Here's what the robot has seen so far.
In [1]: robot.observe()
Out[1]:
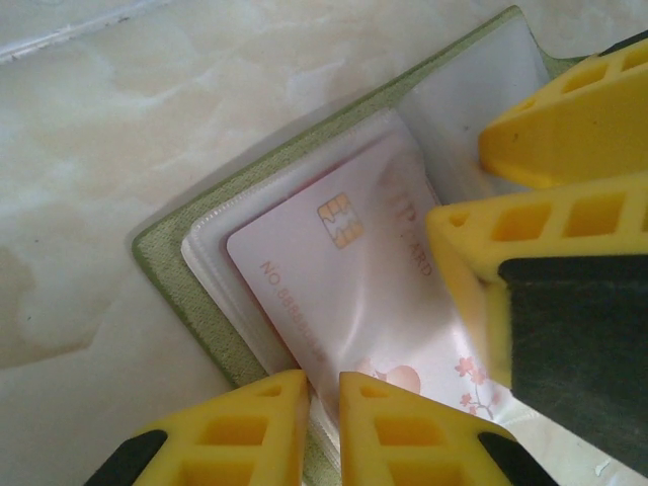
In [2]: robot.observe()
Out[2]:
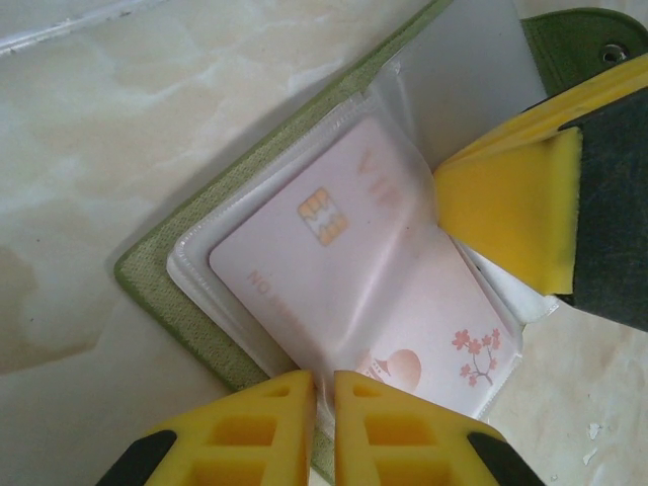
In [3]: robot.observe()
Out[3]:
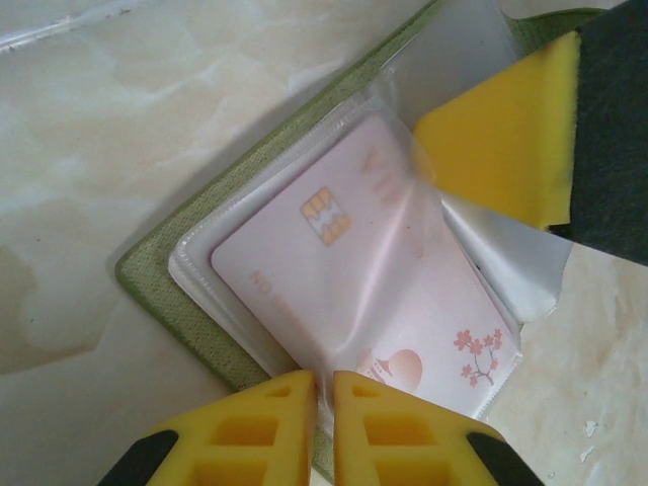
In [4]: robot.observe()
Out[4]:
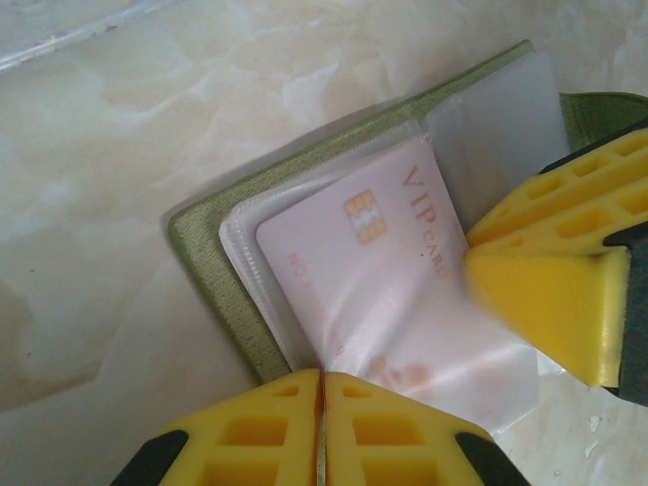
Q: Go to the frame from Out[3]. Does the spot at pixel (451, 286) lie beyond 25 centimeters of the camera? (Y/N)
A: N
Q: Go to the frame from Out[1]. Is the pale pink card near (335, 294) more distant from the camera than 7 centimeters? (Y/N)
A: Y
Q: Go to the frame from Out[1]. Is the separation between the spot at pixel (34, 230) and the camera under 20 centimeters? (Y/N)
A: Y
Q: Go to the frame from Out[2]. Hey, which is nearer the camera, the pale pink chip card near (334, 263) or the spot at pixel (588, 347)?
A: the pale pink chip card near (334, 263)
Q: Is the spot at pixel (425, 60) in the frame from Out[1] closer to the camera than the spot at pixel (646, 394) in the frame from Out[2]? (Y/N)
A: Y
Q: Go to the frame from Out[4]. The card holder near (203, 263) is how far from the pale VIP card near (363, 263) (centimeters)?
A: 3.7 centimeters
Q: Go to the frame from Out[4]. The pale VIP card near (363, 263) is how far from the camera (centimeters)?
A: 9.6 centimeters
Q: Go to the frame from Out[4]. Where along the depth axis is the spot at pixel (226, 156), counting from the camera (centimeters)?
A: 9.1 centimeters
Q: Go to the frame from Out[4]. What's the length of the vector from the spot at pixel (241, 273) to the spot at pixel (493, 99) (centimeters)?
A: 10.0 centimeters
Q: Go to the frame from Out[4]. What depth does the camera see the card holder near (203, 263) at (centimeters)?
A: 8.6 centimeters
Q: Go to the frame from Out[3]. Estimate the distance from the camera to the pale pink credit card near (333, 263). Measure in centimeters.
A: 10.2 centimeters
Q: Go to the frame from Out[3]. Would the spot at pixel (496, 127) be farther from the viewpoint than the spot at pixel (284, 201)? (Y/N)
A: N
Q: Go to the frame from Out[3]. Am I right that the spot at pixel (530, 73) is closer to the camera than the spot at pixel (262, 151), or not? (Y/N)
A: Y
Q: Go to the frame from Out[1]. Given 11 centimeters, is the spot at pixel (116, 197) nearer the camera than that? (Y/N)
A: Y
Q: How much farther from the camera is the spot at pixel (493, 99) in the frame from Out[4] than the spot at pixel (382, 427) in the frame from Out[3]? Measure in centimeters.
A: 5.7 centimeters
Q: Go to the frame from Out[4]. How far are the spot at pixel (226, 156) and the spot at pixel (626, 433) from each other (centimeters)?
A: 20.7 centimeters
